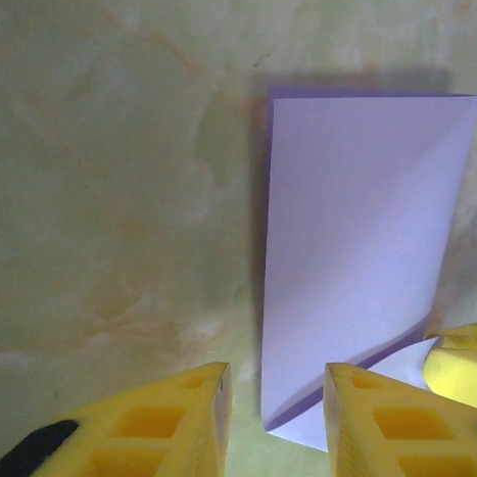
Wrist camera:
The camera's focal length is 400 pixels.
What is the fingertip distance to the sheet seen at (365,242)?
60 millimetres.
